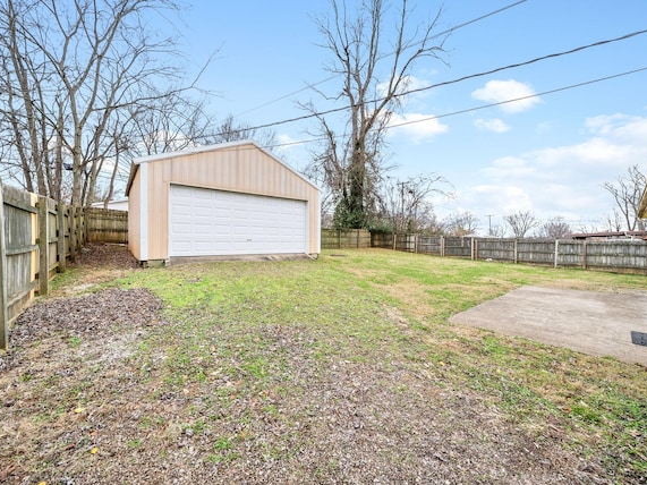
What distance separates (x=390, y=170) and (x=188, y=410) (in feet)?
63.1

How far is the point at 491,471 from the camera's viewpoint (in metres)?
1.67

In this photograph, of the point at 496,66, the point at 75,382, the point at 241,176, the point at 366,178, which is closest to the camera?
the point at 75,382

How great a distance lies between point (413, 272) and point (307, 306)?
17.9 feet

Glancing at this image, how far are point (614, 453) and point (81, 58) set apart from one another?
1588cm

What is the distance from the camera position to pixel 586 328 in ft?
14.0

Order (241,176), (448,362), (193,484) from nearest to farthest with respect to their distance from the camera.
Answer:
(193,484), (448,362), (241,176)

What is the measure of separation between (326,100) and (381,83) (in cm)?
340

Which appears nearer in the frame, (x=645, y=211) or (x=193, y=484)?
(x=193, y=484)

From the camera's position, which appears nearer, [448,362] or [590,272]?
[448,362]

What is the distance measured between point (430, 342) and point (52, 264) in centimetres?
676

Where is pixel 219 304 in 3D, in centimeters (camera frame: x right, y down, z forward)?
(-155, 92, 455)

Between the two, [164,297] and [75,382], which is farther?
[164,297]

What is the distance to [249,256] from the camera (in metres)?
9.35

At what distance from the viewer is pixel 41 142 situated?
34.5 ft

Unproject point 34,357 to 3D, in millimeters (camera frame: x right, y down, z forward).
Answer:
(-2556, 1019, 2666)

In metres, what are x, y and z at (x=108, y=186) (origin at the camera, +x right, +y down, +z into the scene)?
(-14.07, -3.64, 19.80)

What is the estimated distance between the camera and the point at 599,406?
2346mm

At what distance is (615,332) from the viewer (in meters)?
4.10

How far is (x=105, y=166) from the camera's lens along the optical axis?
57.8ft

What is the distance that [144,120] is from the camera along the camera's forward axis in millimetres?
15711

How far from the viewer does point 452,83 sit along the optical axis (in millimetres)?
8057

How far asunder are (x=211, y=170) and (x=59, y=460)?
7.79 metres
